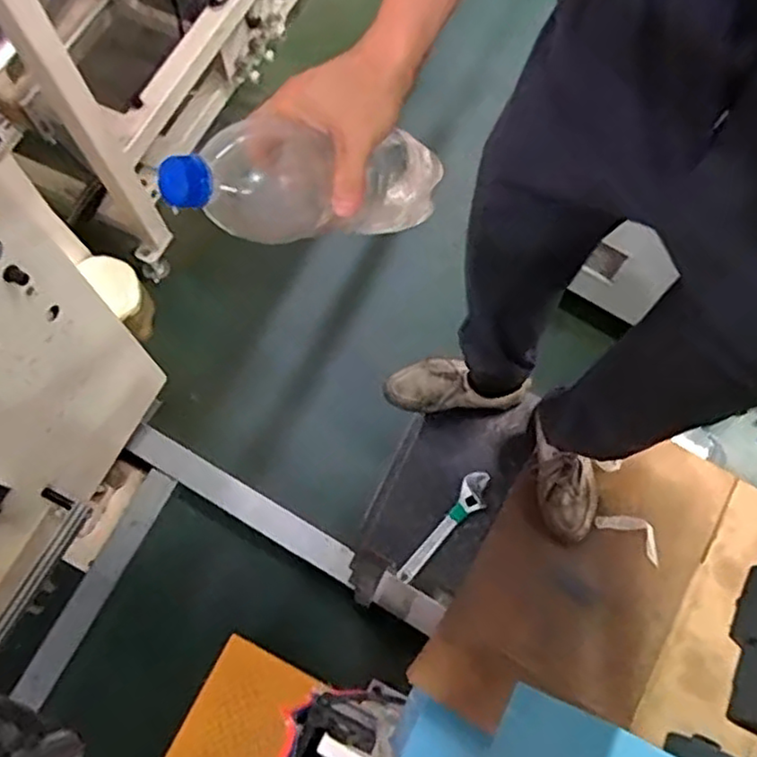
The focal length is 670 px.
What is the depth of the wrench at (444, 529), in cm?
120.0
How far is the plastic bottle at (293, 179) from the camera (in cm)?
49.8
